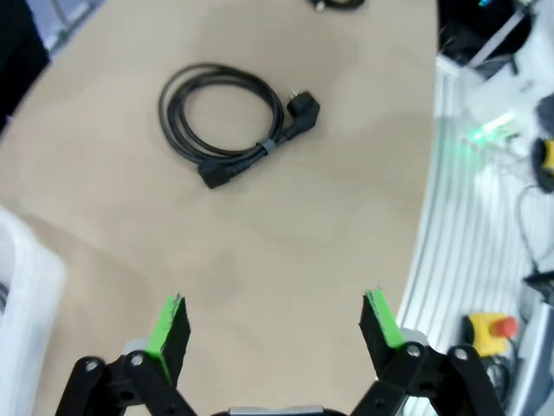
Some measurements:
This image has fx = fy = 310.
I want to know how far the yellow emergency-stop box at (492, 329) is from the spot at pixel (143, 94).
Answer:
0.662 m
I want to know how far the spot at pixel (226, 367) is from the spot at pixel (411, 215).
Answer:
0.285 m
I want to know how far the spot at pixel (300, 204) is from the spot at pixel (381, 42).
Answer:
0.323 m
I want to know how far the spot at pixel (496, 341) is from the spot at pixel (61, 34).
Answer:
2.390 m
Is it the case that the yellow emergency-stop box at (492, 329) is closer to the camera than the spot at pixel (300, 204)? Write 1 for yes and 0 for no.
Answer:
0
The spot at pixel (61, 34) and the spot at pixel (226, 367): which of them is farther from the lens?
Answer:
the spot at pixel (61, 34)
